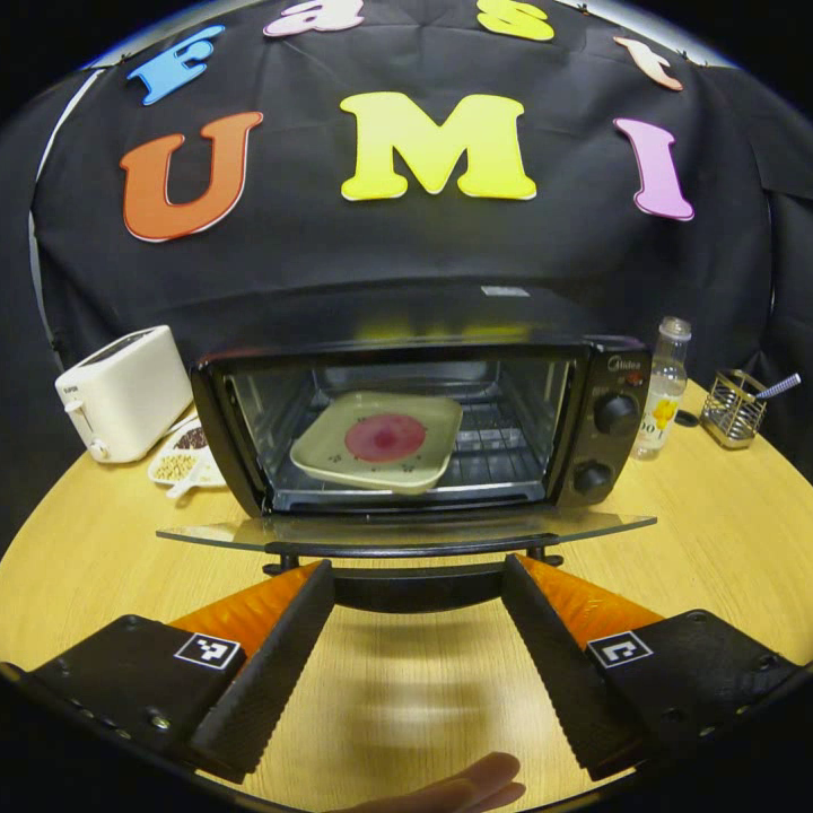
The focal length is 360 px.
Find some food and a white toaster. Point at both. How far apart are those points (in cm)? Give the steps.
Food: at (387, 436), depth ~ 34.0 cm
White toaster: at (127, 396), depth ~ 35.6 cm
Offset across the image ~ 35.7 cm
Depth offset = 35.6 - 34.0 = 1.6 cm
Distance = sqrt(offset across the image**2 + depth offset**2) = sqrt(35.7**2 + 1.6**2) = 35.7 cm
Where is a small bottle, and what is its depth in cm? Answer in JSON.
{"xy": [674, 334], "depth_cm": 30.4}
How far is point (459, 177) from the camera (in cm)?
48.6
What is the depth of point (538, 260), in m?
0.55
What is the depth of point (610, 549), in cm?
26.9
